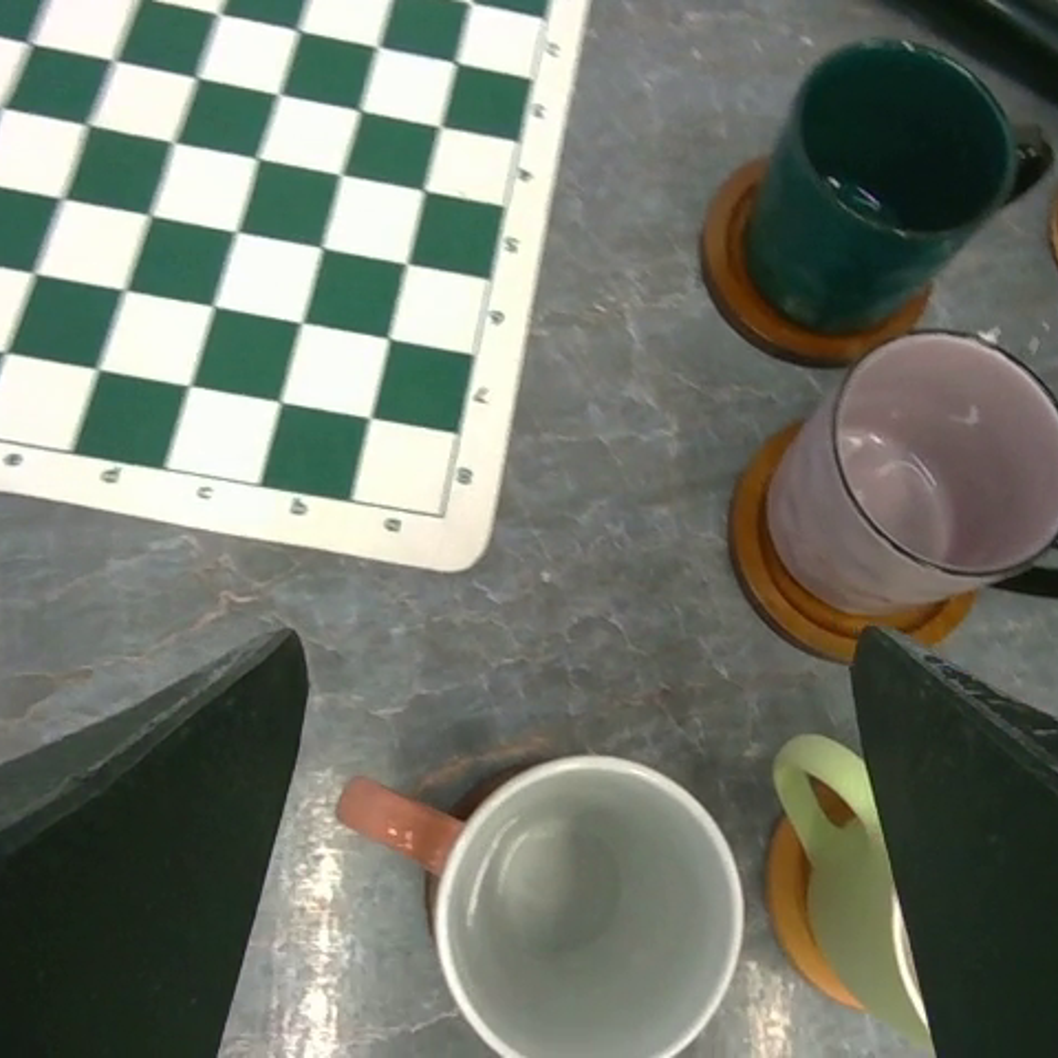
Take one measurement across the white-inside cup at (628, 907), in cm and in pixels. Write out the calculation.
True span ≈ 8.2 cm
Opposite edges: (433, 907), (741, 907)
Span in pixels = 741 - 433 = 308 px
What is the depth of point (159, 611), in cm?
36.3
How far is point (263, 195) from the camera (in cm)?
41.6
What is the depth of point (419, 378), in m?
0.402
